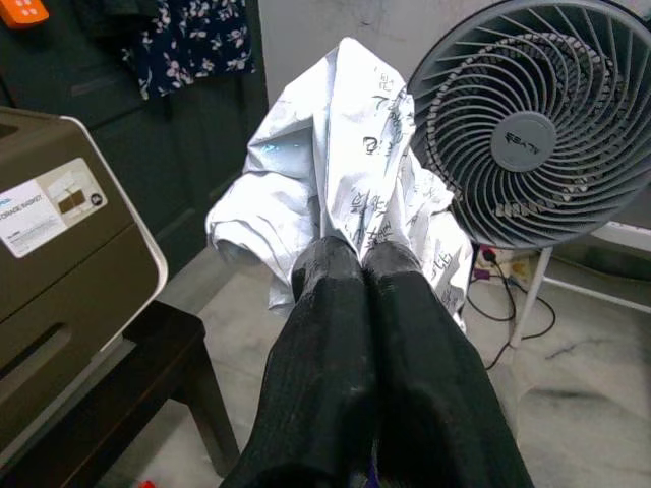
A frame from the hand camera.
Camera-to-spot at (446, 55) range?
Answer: Roughly 401 mm.
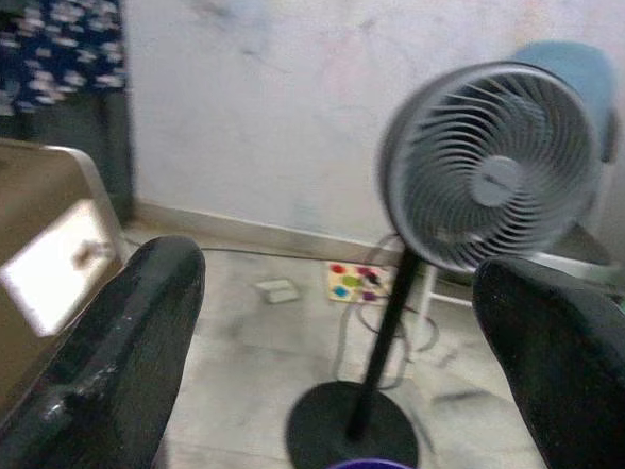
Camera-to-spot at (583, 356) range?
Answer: Roughly 65 mm.
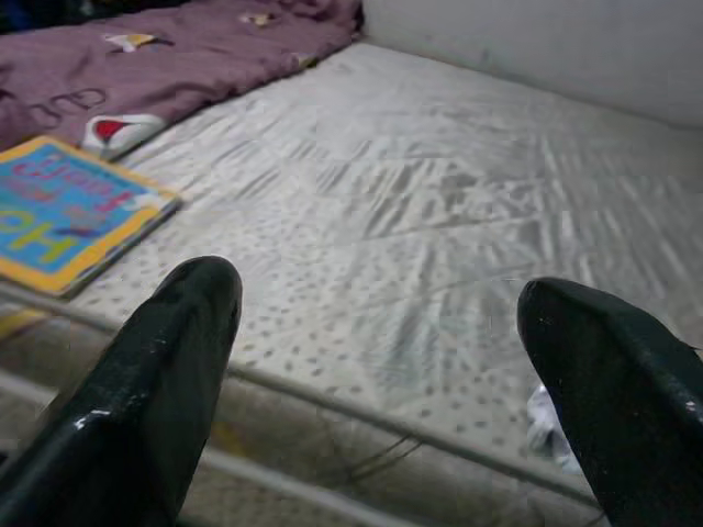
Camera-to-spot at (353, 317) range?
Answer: Roughly 389 mm.
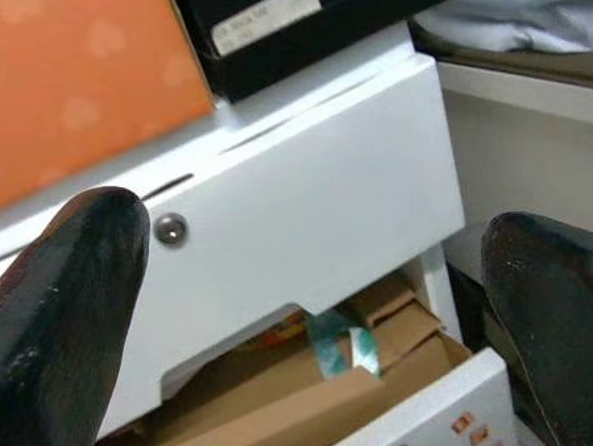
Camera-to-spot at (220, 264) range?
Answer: Roughly 359 mm.
